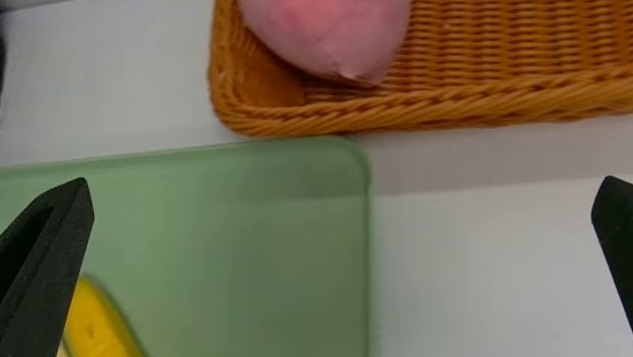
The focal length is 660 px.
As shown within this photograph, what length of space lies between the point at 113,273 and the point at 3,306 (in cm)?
39.1

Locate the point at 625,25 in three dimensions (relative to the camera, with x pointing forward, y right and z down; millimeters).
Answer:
(432, 195, -96)

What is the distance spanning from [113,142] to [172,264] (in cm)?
11.8

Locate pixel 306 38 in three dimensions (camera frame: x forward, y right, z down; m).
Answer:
(0.373, -0.006, -0.078)

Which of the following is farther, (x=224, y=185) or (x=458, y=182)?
(x=224, y=185)

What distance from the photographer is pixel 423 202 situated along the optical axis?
0.424 m

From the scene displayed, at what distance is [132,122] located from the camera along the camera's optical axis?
50.7 cm

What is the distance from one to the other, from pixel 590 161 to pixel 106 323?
0.316 meters

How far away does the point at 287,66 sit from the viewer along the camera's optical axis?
17.71 inches

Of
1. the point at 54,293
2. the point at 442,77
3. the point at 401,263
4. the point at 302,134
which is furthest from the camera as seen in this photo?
the point at 442,77

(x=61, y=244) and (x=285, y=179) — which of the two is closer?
(x=61, y=244)

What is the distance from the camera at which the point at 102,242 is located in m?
0.469

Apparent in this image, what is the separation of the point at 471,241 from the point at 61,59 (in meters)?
0.371

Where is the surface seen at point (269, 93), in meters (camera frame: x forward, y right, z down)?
(0.426, -0.030, -0.054)

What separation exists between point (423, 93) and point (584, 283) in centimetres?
14.6

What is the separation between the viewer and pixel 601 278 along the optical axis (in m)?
0.380

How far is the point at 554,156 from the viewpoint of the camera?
16.41 inches

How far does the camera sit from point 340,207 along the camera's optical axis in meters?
0.434

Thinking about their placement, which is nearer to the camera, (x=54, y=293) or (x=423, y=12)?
(x=54, y=293)

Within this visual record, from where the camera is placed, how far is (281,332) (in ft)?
1.342

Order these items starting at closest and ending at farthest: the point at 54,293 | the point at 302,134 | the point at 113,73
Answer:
the point at 54,293 < the point at 302,134 < the point at 113,73

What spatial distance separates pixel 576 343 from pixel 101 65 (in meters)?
0.408

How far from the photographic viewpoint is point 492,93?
1.126ft
